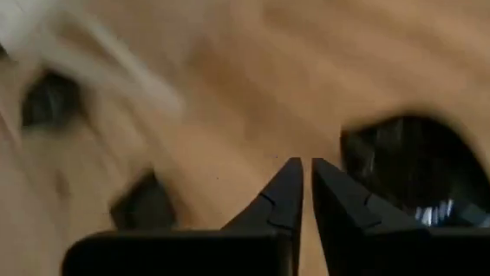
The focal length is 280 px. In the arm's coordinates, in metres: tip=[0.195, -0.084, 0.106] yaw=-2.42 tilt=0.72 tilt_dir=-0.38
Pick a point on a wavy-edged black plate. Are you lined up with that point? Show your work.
Wavy-edged black plate: pixel (421, 172)
Spot straight below the gripper: (353, 183)
Gap right in the picture ≈ 0.048 m
Gap up in the picture ≈ 0.007 m
Picture right, in the arm's axes = (cos(yaw), sin(yaw)) = (cos(-2.42), sin(-2.42)) = (-0.751, -0.661)
Picture up, in the arm's axes = (-sin(yaw), cos(yaw)) = (0.661, -0.751)
Move = gap right · picture right + gap up · picture up = 0.048 · (-0.751, -0.661) + 0.007 · (0.661, -0.751) = (-0.031, -0.037) m
New position = tip + move = (0.195, -0.084) + (-0.031, -0.037) = (0.164, -0.121) m
Distance to move = √((-0.031)² + (-0.037)²) = 0.048 m
Lined up (within 0.02 m)? 0.048 ≥ 0.02, so no
